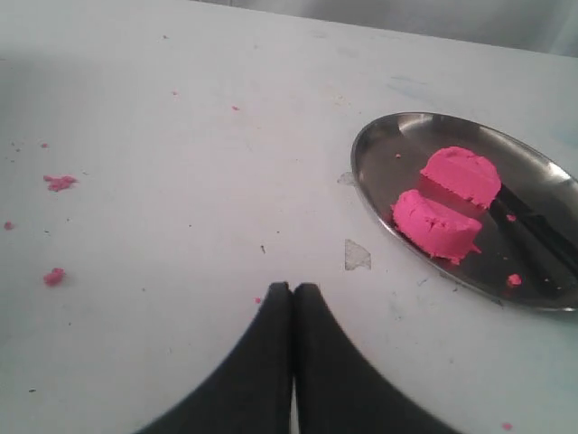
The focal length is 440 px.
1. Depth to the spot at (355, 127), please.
about 0.474 m
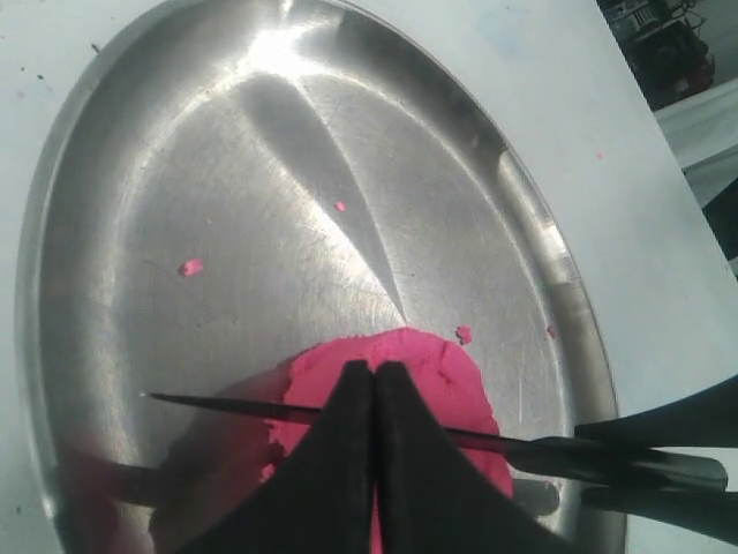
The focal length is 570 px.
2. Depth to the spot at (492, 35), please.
about 0.380 m
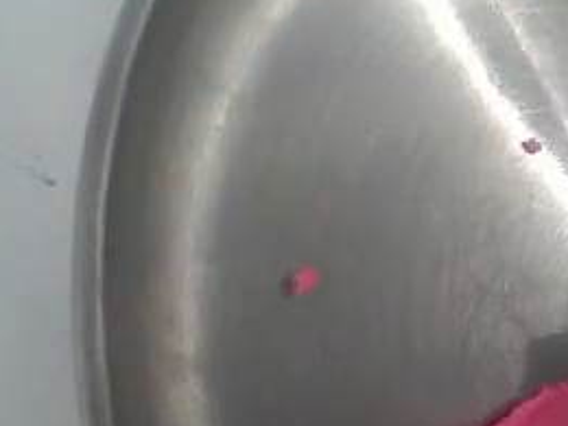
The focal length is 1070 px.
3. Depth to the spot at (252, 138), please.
about 0.177 m
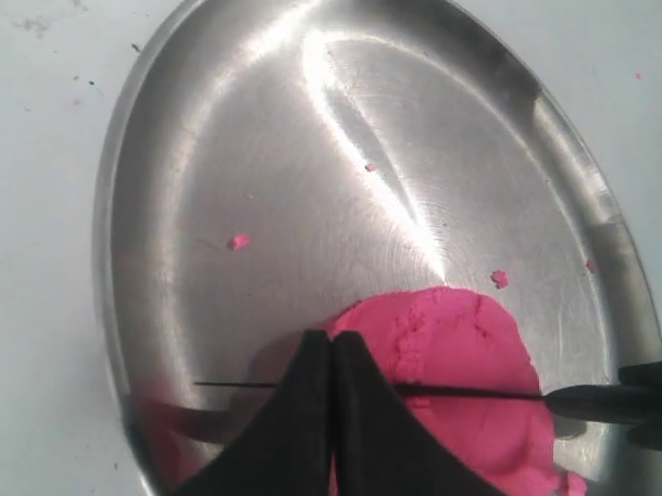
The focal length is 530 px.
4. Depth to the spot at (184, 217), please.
about 0.150 m
